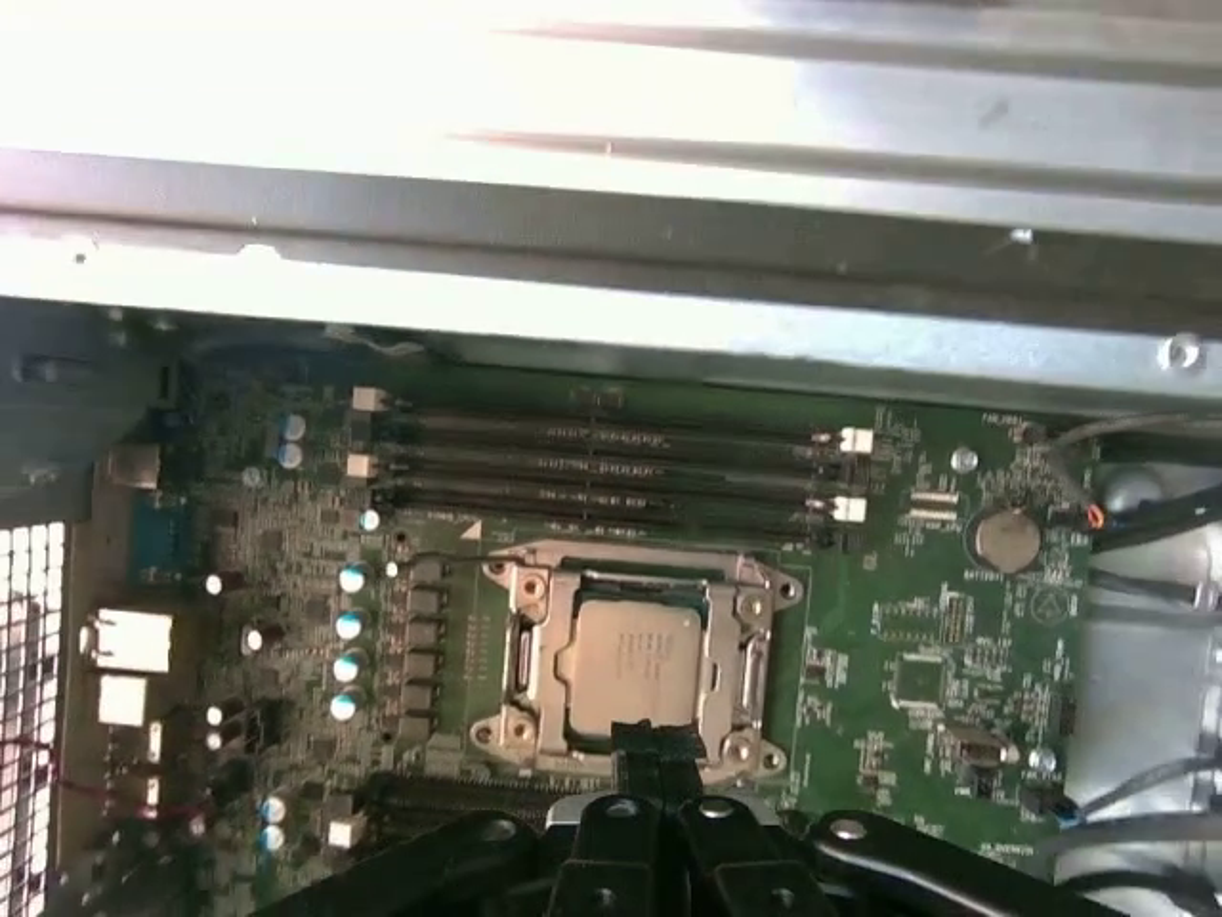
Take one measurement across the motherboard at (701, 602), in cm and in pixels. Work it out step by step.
Physical span ≈ 28.9 cm
Opposite edges: (219, 636), (1083, 576)
Span in pixels = sqrt((1083 - 219)^2 + (636 - 576)^2) = 866 px
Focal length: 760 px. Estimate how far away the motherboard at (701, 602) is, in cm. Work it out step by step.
Distance from the camera = focal length * physical span / span in pixels = 760 * 28.9 / 866 = 25.4 cm
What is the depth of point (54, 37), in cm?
26.6
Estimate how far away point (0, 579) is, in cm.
19.4
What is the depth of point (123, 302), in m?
0.10
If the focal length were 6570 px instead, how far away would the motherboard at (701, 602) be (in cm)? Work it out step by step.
Distance from the camera = focal length * physical span / span in pixels = 6570 * 28.9 / 866 = 219.3 cm
